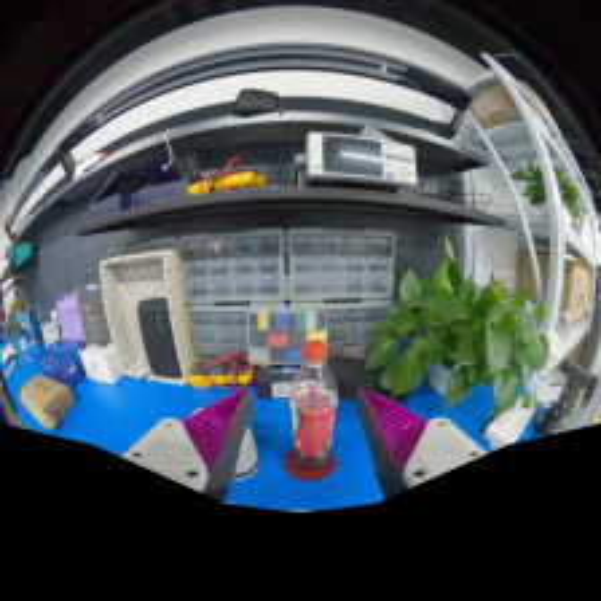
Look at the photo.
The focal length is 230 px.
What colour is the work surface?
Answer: Bright blue
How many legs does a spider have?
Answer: Eight legs
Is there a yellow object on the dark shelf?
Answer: Yes, there is a yellow object on the dark shelf.
What distance separates the leafy plant seen at (x=462, y=328) from the camera (centimetres)? Just the number.
Answer: 37.7
is the spot at (x=462, y=385) more distant from the lens than the spot at (x=167, y=374)
Answer: No
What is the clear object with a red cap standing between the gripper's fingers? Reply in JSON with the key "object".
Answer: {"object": "bottle"}
